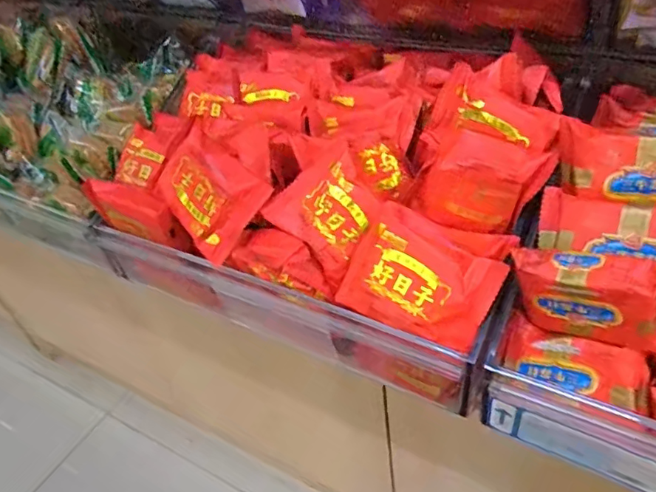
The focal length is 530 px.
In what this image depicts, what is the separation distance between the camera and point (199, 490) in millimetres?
1019

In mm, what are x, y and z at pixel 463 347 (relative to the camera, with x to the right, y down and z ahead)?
(73, 55, 281)

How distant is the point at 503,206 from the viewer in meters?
0.301

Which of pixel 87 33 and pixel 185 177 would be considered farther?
pixel 87 33

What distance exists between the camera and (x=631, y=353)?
0.256m

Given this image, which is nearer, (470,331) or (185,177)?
(470,331)

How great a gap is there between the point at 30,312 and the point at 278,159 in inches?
49.96

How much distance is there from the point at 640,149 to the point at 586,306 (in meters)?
0.090

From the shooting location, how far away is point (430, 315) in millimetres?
279

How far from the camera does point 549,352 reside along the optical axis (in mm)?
273

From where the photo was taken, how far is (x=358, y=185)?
309mm

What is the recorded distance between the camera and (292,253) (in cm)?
31.5

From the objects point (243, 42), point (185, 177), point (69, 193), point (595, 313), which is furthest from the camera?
point (243, 42)

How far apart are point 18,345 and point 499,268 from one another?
55.87 inches

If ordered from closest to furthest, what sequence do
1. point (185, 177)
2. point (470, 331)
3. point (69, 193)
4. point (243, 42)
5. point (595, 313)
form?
point (595, 313) < point (470, 331) < point (185, 177) < point (69, 193) < point (243, 42)

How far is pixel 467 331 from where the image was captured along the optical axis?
279 millimetres

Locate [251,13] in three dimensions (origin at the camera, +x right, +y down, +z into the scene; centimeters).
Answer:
(-6.4, -19.8, 45.2)

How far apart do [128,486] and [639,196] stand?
96.9 centimetres

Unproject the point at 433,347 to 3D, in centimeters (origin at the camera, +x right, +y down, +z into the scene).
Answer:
(5.8, 5.6, 28.8)

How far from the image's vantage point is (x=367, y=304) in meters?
0.297

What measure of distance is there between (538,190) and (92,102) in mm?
383

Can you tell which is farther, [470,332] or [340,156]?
[340,156]

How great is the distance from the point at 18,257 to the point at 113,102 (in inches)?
37.02
